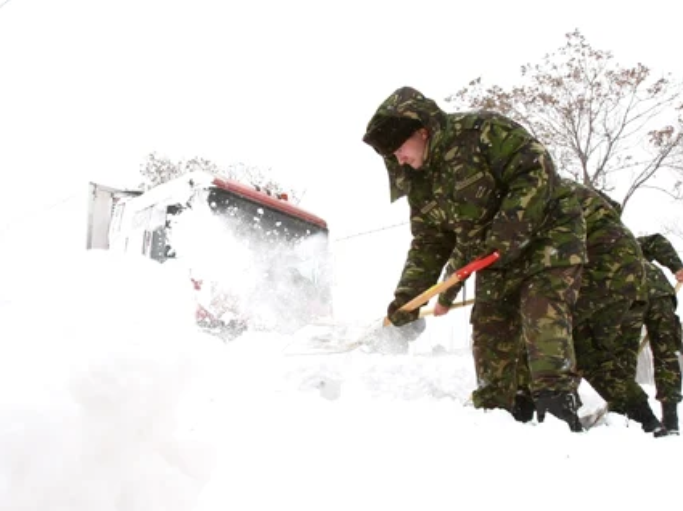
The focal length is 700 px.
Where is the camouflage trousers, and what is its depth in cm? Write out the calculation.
Pixel: (526, 339)
Edge pixels: (489, 407), (566, 267)
Size in the image = sqrt((566 - 489)^2 + (407 - 267)^2) = 160 px
Physical size ≈ 74.4 cm
Distance from the camera = focal length * physical size / size in the image = 700 * 74.4 / 160 = 325.5 cm
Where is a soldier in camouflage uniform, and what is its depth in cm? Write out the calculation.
Pixel: (482, 219)
Edge pixels: (408, 87), (572, 428)
Size in the image = sqrt((572 - 408)^2 + (428 - 87)^2) = 378 px
Physical size ≈ 178.8 cm
Distance from the camera = focal length * physical size / size in the image = 700 * 178.8 / 378 = 331.1 cm
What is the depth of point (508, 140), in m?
3.243
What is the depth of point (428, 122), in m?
3.268
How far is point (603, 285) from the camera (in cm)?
393.4
